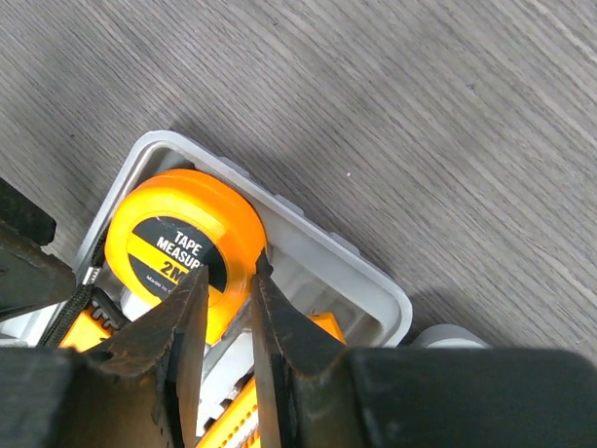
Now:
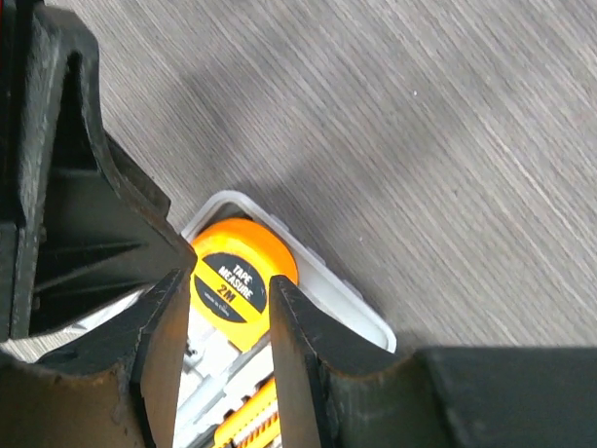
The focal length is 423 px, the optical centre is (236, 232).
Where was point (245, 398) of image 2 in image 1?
[226, 402]
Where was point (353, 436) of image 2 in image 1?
on the gripper
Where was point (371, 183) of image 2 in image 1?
[352, 94]
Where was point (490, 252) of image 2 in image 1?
[532, 166]
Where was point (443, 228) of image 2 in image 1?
[461, 142]
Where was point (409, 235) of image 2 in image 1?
[414, 159]
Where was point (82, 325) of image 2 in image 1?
[23, 333]
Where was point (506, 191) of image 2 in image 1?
[548, 72]
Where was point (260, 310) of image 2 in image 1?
[221, 289]
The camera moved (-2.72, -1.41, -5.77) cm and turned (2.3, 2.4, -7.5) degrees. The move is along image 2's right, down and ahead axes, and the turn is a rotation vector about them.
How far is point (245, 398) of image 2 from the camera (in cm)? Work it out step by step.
Match in image 1: (226, 402)
Lens distortion: small
Without the rotation = (226, 402) rotated by (-2.3, -2.4, 7.5) degrees = (184, 419)
Disparity in x = 184 - 245 = -61 px
Pixels from centre = 184 - 236 = -52 px
Depth = (focal length * move right - pixels from centre * move ahead) / disparity = (423 * (-2.72) - (-52) * (-5.77)) / (-61) = (-1150.56 - 300.04) / (-61) = -1450.6 / (-61) = 23.8 cm
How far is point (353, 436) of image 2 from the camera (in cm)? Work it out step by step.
Match in image 1: it moves with the camera, so can't triangulate
Estimated depth: about 5.3 cm
